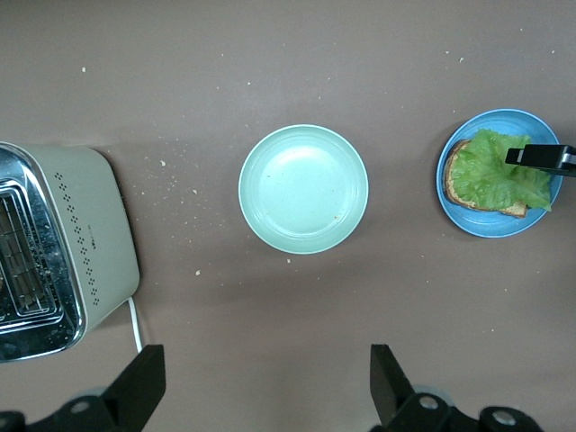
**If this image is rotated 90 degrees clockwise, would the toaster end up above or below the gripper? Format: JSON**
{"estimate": "above"}

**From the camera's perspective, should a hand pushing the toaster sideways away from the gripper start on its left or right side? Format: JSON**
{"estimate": "right"}

